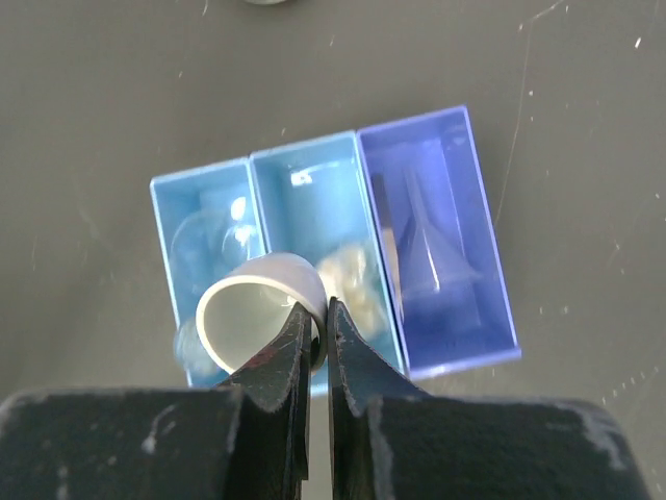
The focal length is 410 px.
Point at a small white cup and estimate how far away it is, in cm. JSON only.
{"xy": [244, 311], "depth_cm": 15.5}
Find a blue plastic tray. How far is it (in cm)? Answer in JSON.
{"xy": [419, 158], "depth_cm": 33.4}
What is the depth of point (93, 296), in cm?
36.5
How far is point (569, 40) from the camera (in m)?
0.33
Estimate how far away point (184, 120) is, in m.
0.35
